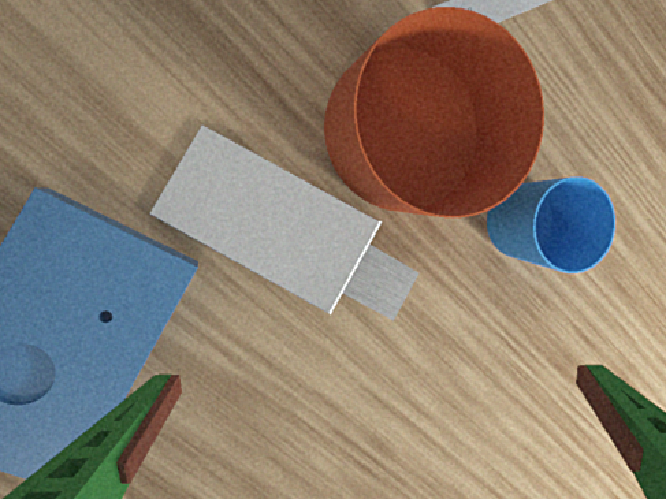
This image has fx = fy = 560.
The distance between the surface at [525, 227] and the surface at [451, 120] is 4.7 inches.
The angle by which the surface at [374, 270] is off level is 0 deg.
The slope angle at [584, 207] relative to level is 87 deg.
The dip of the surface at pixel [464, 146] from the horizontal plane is 0 deg.
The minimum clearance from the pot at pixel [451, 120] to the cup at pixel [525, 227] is 1.3 inches.
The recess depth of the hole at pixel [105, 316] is 0.5 inches.
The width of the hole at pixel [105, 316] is 0.3 inches.
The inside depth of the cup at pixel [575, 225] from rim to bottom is 3.1 inches.
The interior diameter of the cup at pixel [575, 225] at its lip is 3.0 inches.
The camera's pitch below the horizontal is 76 deg.
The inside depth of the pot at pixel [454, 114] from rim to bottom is 3.9 inches.
